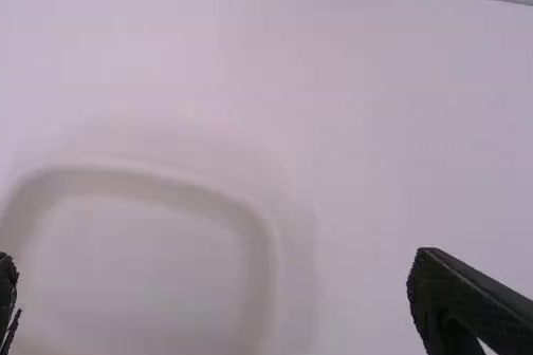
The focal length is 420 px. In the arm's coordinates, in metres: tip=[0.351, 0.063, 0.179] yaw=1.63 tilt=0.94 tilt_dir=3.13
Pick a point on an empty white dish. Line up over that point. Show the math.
Empty white dish: at (139, 265)
Where the gripper would land: (185, 317)
Error right in the picture ≈ -0.033 m
Error up in the picture ≈ 0.033 m
Picture right, in the arm's axes = (cos(yaw), sin(yaw)) = (cos(1.63), sin(1.63)) = (-0.059, 0.998)
Picture up, in the arm's axes = (-sin(yaw), cos(yaw)) = (-0.998, -0.059)
Move = error right × picture right + error up × picture up = -0.033 × (-0.059, 0.998) + 0.033 × (-0.998, -0.059) = (-0.031, -0.035) m
Target = tip + move = (0.351, 0.063) + (-0.031, -0.035) = (0.320, 0.028) m
Distance to move = √((-0.031)² + (-0.035)²) = 0.047 m
Lined up already (within 0.02 m)? 0.047 ≥ 0.02, so no
